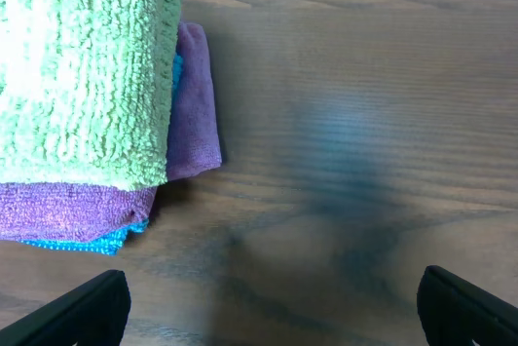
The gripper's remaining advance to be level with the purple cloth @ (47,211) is 3.4 cm.
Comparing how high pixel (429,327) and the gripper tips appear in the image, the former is lower.
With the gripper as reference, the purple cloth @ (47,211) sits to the left.
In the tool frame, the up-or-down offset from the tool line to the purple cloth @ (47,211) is 0.3 cm up.
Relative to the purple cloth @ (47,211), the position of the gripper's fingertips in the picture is lower.
